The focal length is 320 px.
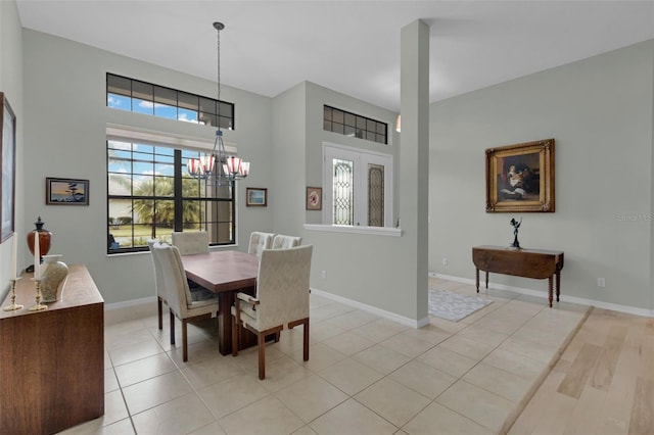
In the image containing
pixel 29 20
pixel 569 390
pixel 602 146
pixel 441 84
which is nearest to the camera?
pixel 569 390

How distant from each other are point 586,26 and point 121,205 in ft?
18.9

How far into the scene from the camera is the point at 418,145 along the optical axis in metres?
3.31

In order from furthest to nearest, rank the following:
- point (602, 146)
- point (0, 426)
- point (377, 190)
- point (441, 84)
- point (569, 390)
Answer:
1. point (377, 190)
2. point (441, 84)
3. point (602, 146)
4. point (569, 390)
5. point (0, 426)

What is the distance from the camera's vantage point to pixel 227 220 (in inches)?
200

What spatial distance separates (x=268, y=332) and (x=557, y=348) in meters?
2.55

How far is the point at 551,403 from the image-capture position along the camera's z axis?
2.06 meters

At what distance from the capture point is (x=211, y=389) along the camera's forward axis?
2205 millimetres

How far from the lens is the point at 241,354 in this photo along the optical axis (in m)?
2.74

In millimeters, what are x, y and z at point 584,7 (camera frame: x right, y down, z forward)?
(2452, -2004, 3018)

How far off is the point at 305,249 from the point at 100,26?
3311mm

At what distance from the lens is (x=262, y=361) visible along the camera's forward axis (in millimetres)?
2338

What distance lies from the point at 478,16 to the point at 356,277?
313cm

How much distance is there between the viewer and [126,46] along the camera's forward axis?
3764mm

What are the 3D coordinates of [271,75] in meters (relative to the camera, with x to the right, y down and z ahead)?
(-0.80, -2.05, 4.56)

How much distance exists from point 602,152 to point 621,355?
8.17 ft

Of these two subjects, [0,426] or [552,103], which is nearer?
[0,426]

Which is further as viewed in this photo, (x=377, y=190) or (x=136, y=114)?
(x=377, y=190)

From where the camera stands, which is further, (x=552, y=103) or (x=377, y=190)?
(x=377, y=190)

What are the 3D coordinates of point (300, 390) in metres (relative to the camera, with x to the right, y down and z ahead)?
(-0.18, 1.20, 2.20)

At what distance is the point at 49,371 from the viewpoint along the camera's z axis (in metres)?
1.79

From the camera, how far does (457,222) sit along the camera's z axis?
533 centimetres

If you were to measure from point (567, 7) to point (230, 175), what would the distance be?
3.66m
